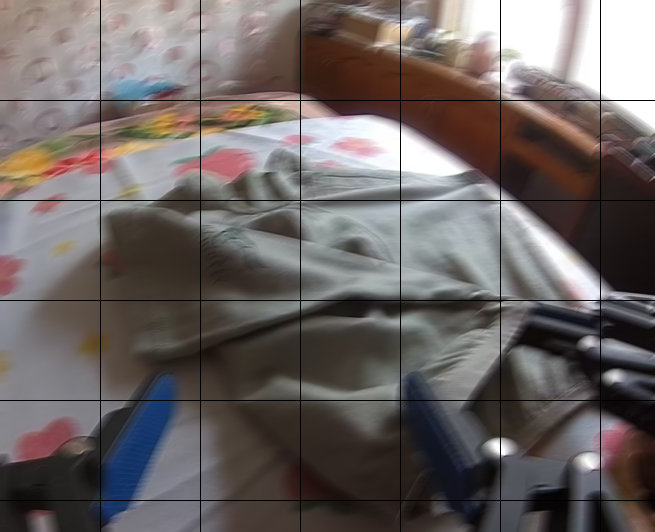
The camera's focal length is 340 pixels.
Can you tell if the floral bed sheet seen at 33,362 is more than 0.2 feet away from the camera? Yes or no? yes
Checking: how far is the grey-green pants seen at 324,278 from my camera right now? roughly 0.6 feet
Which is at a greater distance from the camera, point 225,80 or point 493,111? point 225,80
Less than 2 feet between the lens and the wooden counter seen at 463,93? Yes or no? no
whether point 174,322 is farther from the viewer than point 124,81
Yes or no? no
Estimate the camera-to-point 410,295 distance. roughly 0.6 feet
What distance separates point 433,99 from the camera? roughly 4.5 feet
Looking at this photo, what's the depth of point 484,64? roughly 4.3 feet
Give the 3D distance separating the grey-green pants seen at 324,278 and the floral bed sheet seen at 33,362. roughly 0.6 feet
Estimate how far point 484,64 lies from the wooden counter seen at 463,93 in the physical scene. roughly 1.0 feet
